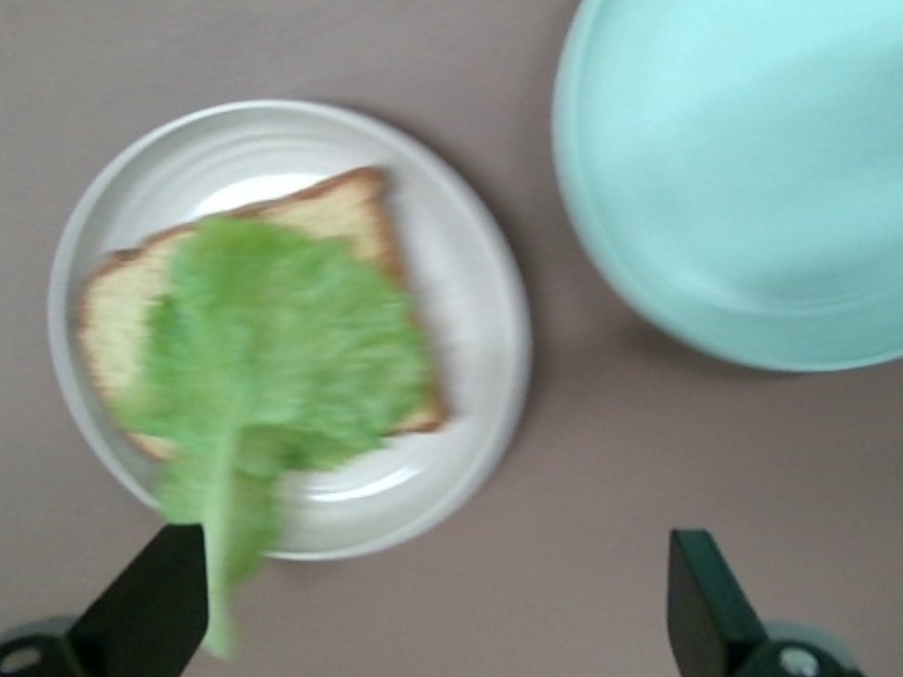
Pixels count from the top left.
<question>Determine whether the plate at x=834, y=109 must move left or right to become horizontally centred in the image.</question>
<answer>left</answer>
<question>Which side of the plate at x=834, y=109 is the lettuce on in the image, left or right?</question>
<answer>left</answer>
<question>is the plate at x=834, y=109 down or up from the lettuce in the frame</question>
<answer>up</answer>
<question>Would the gripper fingertips undershoot the plate at x=834, y=109 given a forward move of 30 centimetres?</question>
<answer>no</answer>
